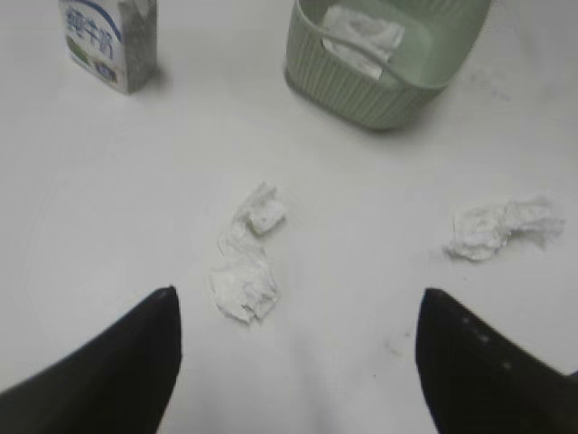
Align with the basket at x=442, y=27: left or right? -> My answer: right.
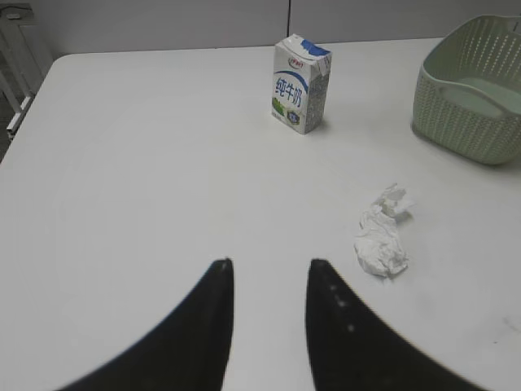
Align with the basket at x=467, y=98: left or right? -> My answer: right.
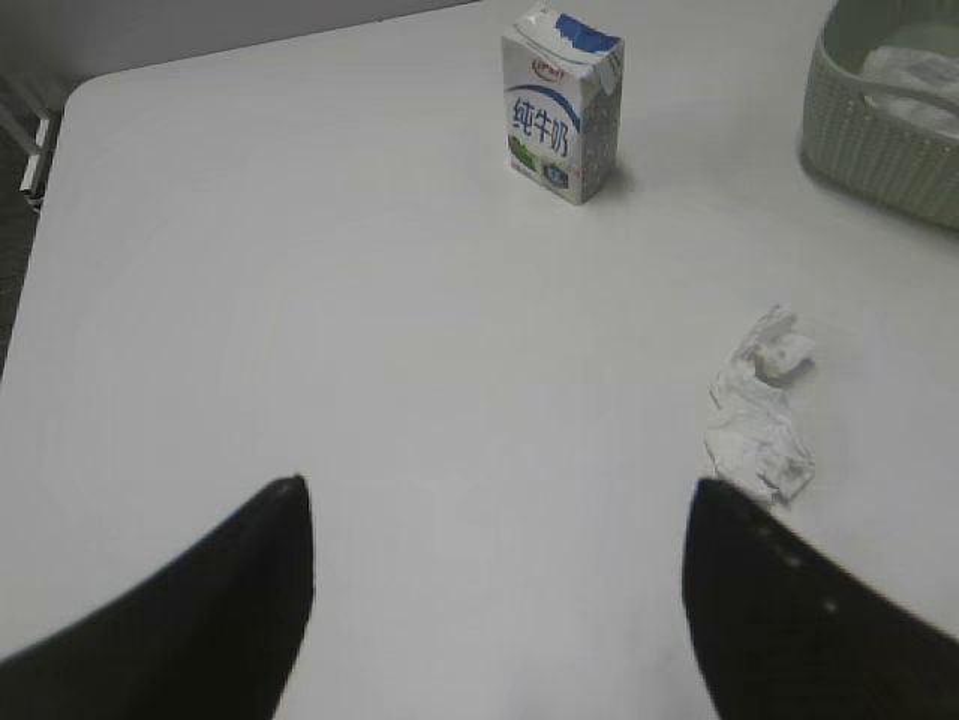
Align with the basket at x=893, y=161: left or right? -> My answer: right.
